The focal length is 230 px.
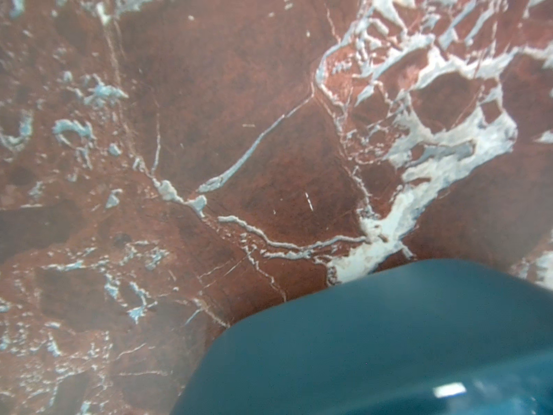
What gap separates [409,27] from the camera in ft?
0.292

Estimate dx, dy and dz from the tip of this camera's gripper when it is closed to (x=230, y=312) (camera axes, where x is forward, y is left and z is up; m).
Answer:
(0.012, 0.023, 0.005)

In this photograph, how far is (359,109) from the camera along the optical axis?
94 mm

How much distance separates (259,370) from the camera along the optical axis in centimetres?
6.6

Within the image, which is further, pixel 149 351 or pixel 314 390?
pixel 149 351

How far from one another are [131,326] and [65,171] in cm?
7.1

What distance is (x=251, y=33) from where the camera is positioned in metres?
0.091

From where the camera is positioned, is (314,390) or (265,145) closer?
(314,390)

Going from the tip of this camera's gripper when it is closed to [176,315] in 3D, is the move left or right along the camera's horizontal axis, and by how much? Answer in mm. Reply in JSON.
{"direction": "left", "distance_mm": 48}

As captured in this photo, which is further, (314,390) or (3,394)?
(3,394)

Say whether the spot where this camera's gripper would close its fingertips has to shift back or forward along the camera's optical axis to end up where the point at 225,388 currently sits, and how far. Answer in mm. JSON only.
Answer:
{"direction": "back", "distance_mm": 31}

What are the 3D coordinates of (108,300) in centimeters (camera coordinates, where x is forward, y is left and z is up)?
(10.8, 7.7, -4.0)

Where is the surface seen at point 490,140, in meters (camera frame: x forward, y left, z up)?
(0.094, -0.087, 0.025)

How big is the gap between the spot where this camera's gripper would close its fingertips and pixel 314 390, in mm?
43

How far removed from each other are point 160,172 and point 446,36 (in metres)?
0.125

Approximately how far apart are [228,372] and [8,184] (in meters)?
0.121

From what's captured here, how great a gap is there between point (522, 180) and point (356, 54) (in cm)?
8.4

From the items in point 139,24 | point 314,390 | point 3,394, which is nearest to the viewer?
point 314,390

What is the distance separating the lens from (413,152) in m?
0.095

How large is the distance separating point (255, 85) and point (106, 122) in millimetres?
64

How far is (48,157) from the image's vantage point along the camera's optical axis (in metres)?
0.100

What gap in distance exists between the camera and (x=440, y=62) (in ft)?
0.296

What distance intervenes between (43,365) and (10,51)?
13.2 centimetres

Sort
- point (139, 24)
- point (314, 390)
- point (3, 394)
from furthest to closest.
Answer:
point (3, 394) > point (139, 24) > point (314, 390)

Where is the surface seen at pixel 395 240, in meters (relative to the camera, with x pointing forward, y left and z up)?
(0.100, -0.051, -0.014)

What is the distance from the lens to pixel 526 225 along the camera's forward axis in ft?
0.320

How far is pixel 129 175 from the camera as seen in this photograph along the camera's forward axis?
100 millimetres
